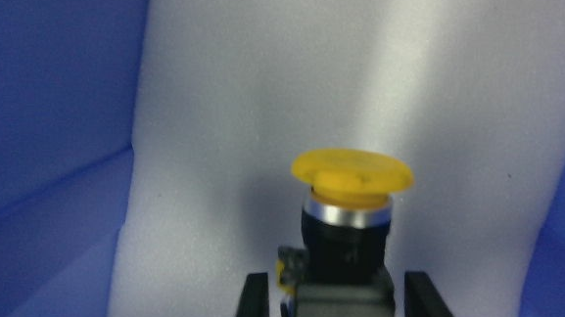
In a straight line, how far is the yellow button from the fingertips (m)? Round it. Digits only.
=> 0.05
